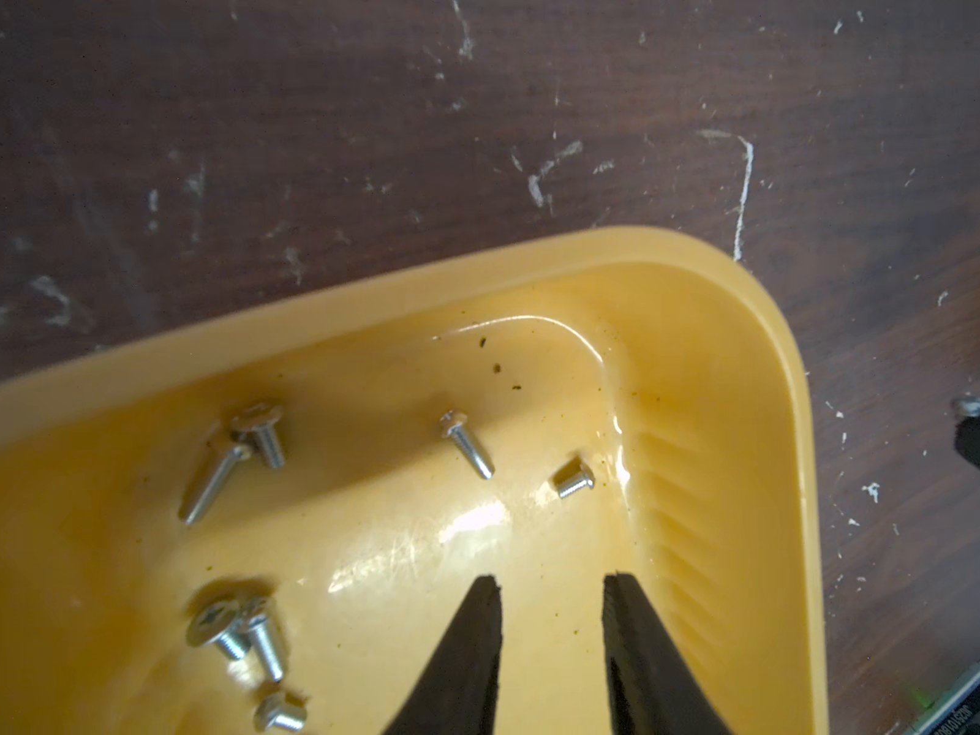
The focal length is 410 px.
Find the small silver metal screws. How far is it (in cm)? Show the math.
Pixel: (467, 441)
Edges: (448, 412), (484, 479)
Size in pixels = √((484 - 448)² + (479 - 412)²) = 76 px
Actual size ≈ 2.3 cm
Distance = focal length × actual size / size in pixels = 410 × 2.3 / 76 = 12.4 cm
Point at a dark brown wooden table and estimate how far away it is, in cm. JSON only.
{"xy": [335, 127], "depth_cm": 10.6}
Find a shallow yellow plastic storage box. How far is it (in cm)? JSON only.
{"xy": [718, 381], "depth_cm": 10.7}
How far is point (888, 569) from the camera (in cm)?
24.5
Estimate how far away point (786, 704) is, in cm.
12.0
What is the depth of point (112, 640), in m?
0.100
